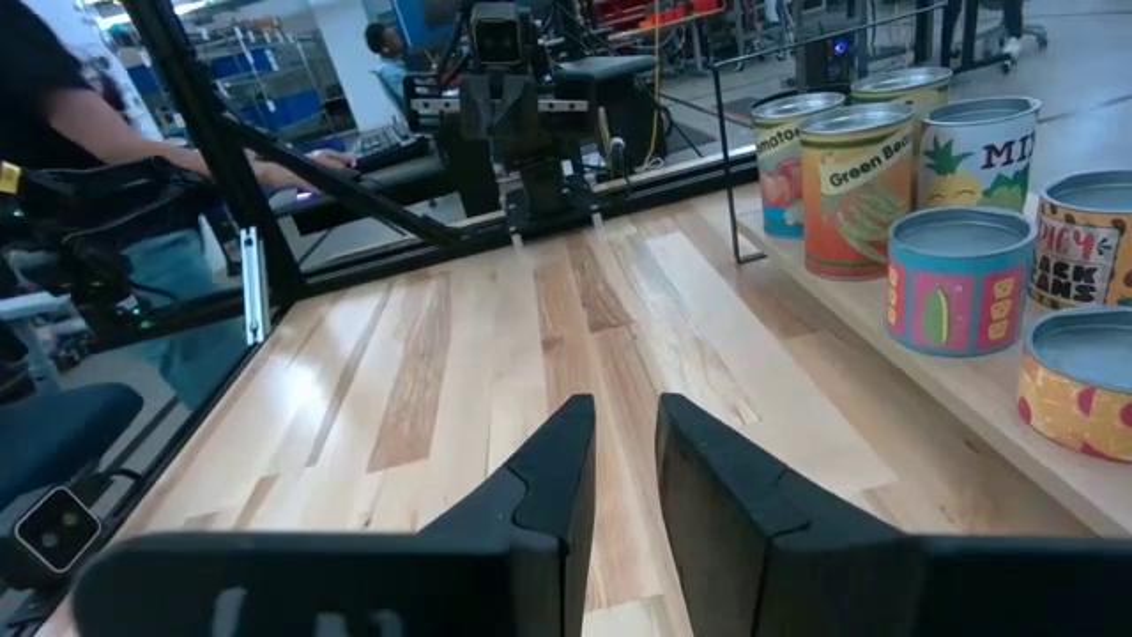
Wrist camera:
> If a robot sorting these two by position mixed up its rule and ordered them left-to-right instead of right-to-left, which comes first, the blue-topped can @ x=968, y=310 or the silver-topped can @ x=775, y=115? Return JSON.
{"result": "the silver-topped can"}
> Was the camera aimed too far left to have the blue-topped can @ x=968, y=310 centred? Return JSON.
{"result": "yes"}
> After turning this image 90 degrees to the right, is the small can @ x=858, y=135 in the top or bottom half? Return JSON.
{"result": "bottom"}
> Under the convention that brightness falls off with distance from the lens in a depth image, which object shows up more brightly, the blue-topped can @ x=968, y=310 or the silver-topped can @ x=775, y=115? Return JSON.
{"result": "the blue-topped can"}
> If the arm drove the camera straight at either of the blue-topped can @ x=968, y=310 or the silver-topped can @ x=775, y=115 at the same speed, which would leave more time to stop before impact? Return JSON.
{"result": "the silver-topped can"}
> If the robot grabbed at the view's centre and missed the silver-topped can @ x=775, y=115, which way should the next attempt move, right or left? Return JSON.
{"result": "right"}
